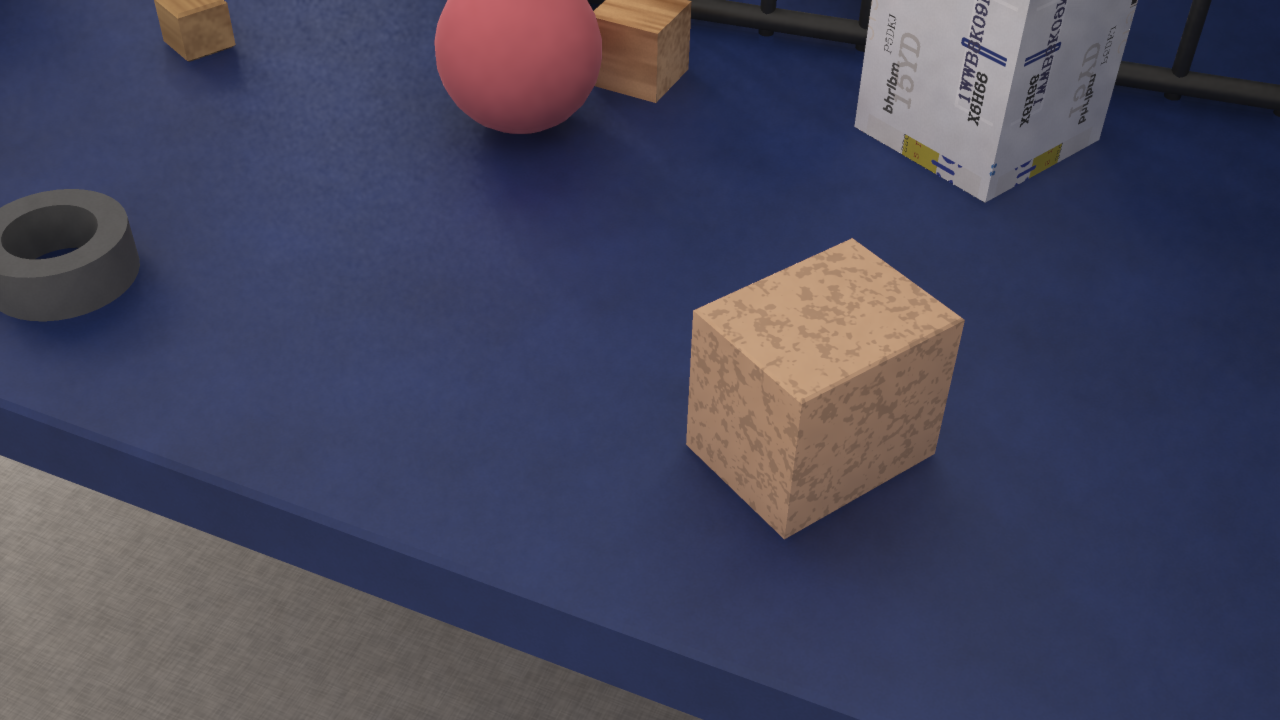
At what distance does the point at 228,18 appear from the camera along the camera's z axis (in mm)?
602

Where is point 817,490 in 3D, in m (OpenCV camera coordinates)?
(0.051, 0.038, 0.395)

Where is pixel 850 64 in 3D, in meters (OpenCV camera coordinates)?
(0.094, -0.132, 0.609)

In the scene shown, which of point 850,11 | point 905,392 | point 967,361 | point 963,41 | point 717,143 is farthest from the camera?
point 850,11

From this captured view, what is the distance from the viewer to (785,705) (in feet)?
1.203

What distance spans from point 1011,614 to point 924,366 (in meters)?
0.073

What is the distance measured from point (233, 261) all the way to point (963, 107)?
0.909 ft

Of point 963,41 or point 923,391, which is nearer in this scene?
point 923,391

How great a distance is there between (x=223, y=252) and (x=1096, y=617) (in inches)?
12.72

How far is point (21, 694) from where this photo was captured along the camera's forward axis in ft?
4.321

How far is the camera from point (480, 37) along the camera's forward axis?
0.516 metres

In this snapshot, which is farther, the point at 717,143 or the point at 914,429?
the point at 717,143

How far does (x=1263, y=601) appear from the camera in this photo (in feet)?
1.266

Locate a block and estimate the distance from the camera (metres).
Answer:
(643, 46), 0.568 metres

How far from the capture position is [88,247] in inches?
18.47

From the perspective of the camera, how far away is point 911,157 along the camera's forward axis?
0.550m

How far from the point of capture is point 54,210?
489 millimetres

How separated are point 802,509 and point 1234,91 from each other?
0.316 m
